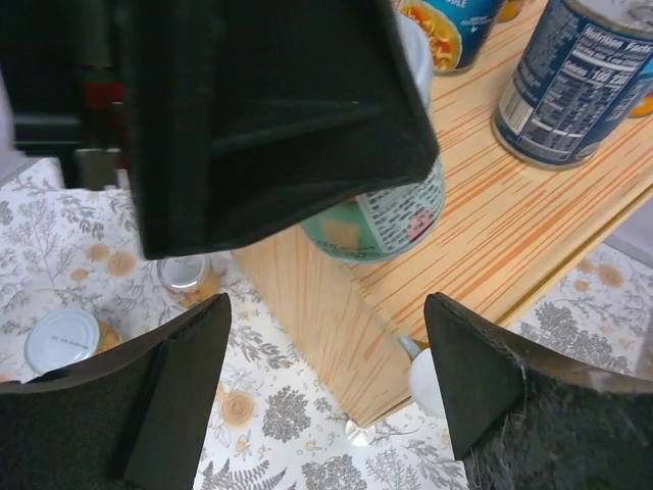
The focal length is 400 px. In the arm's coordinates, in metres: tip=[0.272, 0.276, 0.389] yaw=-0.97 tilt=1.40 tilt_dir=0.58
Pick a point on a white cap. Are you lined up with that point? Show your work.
White cap: at (64, 339)
Spot straight below the gripper: (328, 299)
Error right in the image ≈ -0.265 m
Error up in the image ≈ 0.069 m (measured parallel to the ground, though from here the point appears below the landing spot)
Image right, in the arm's axes = (cos(yaw), sin(yaw)) = (cos(-0.97), sin(-0.97)) = (0.565, -0.825)
Image up, in the arm's axes = (-sin(yaw), cos(yaw)) = (0.825, 0.565)
Move = error right · image right + error up · image up = -0.265 · (0.565, -0.825) + 0.069 · (0.825, 0.565) = (-0.093, 0.258) m
New position = tip + move = (0.272, 0.276) + (-0.093, 0.258) = (0.179, 0.534) m
Distance to move = √((-0.093)² + 0.258²) = 0.274 m
Lined up (within 0.02 m)? 0.274 ≥ 0.02, so no
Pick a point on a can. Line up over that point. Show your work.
Can: at (574, 86)
Spot straight below the gripper: (328, 299)
Error right in the image ≈ 0.154 m
Error up in the image ≈ 0.153 m
Image right, in the arm's axes = (cos(yaw), sin(yaw)) = (cos(-0.97), sin(-0.97)) = (0.565, -0.825)
Image up, in the arm's axes = (-sin(yaw), cos(yaw)) = (0.825, 0.565)
Move = error right · image right + error up · image up = 0.154 · (0.565, -0.825) + 0.153 · (0.825, 0.565) = (0.213, -0.041) m
New position = tip + move = (0.272, 0.276) + (0.213, -0.041) = (0.485, 0.235) m
Distance to move = √(0.213² + (-0.041)²) = 0.217 m
Already lined up (within 0.02 m)? 0.217 ≥ 0.02, so no
